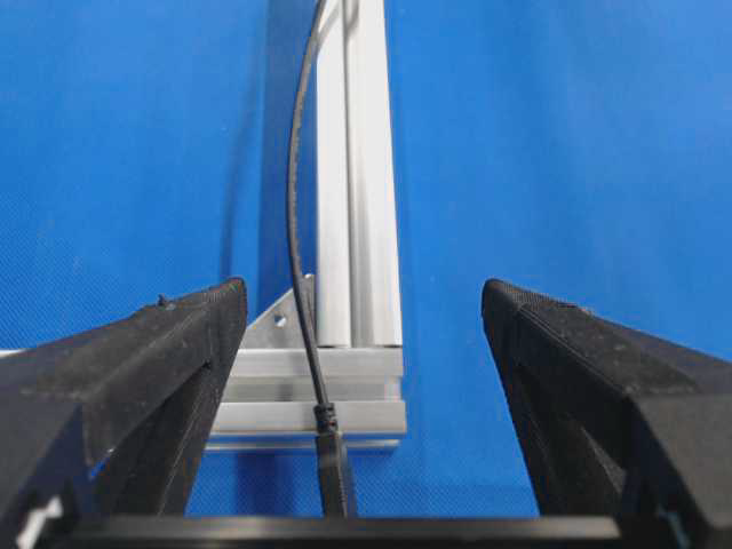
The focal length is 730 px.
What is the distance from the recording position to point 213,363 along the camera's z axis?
0.136m

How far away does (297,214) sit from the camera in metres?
0.306

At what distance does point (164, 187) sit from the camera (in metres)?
0.308

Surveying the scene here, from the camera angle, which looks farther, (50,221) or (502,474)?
(50,221)

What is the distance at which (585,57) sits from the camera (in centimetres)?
36.3

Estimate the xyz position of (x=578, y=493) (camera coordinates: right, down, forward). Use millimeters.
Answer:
(35, 35, 114)

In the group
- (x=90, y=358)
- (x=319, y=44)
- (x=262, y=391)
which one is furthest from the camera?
(x=319, y=44)

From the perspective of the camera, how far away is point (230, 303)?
0.473 ft

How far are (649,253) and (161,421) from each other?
25.1cm

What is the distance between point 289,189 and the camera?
27.7cm

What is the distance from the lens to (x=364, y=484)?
0.855 ft

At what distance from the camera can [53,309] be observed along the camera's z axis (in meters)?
0.280

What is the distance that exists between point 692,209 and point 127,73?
0.264 m

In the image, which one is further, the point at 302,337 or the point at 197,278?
the point at 197,278

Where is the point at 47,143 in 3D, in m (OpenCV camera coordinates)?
(-0.132, -0.054, 0.313)

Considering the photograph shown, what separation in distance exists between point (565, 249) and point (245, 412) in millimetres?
155

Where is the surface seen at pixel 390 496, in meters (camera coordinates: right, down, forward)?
(0.013, 0.081, 0.259)

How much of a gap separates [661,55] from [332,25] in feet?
0.564

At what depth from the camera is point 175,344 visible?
111 mm

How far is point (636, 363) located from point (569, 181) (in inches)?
9.68

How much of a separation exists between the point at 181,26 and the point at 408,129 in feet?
0.397

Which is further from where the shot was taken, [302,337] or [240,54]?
[240,54]

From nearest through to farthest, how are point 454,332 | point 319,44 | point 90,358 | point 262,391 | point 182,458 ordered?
1. point 90,358
2. point 182,458
3. point 262,391
4. point 454,332
5. point 319,44
